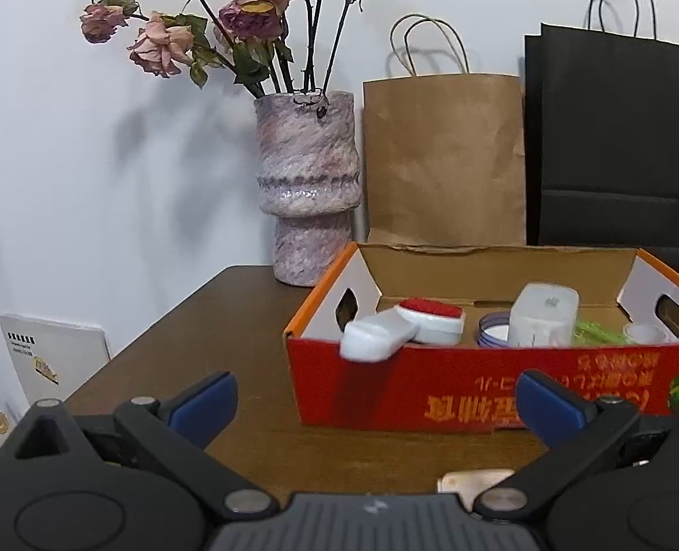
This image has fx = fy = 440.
Q: How do the point at 547,270 and the point at 268,12 compare, which is closer to the camera?
A: The point at 268,12
Q: Measure how far the point at 297,420 and the point at 120,44 are from each other.
A: 689mm
Q: Determine whether the point at 144,281 is located at a distance greater than 1200mm from the camera.
A: No
Q: Distance of the point at 297,420 from the lens?
A: 300mm
Q: What is the depth value of the point at 120,44?
A: 613mm
